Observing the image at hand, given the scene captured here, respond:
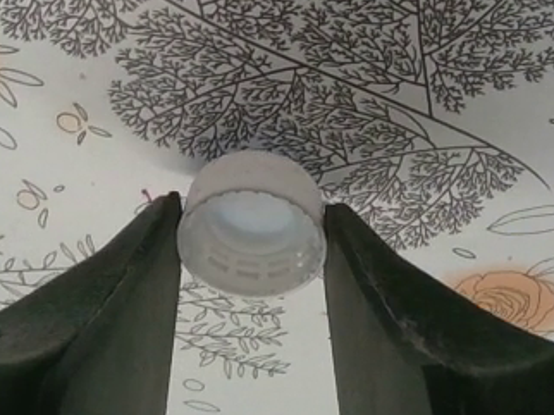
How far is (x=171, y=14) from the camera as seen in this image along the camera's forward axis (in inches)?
5.15

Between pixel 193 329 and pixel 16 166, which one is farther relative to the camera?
pixel 193 329

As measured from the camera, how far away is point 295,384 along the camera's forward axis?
0.211 m

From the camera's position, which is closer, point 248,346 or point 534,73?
point 534,73

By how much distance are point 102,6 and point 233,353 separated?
11.2cm

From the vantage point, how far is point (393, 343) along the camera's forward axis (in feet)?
0.247

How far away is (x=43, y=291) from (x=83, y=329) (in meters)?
0.019

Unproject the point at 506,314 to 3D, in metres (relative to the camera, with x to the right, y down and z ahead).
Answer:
(0.060, 0.027, 0.182)

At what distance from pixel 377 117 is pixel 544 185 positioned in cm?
4.2

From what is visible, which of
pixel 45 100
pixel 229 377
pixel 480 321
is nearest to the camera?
pixel 480 321

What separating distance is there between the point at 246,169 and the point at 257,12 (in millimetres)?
31

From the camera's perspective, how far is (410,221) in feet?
0.534

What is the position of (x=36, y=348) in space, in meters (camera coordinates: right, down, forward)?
(-0.024, 0.014, 0.070)

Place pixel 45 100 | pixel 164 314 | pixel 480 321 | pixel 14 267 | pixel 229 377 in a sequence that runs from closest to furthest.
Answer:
pixel 480 321
pixel 164 314
pixel 45 100
pixel 14 267
pixel 229 377

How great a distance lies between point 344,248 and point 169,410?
133 millimetres

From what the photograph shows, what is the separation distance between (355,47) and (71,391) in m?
0.092

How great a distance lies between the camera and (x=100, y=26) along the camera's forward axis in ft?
0.439

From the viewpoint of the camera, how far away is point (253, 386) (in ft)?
0.699

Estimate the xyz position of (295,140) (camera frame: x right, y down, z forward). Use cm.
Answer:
(0.4, -1.5, 14.9)

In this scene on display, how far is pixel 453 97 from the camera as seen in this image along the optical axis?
0.139 metres

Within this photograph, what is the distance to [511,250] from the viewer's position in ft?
0.548

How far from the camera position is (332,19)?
12.9 cm

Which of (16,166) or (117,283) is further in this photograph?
(16,166)
